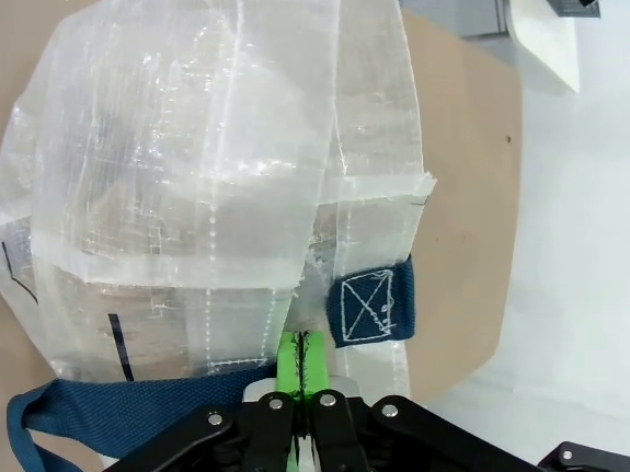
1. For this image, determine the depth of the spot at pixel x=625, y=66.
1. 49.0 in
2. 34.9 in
2
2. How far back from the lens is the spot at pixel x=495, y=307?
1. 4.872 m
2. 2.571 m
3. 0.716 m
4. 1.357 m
3
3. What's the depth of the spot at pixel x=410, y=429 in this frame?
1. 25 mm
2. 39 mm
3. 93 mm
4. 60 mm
3
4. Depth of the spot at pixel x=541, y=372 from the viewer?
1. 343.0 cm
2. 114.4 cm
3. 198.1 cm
2
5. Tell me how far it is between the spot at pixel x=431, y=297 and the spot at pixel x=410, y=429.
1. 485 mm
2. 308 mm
1
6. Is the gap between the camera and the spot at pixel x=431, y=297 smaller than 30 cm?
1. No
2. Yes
1
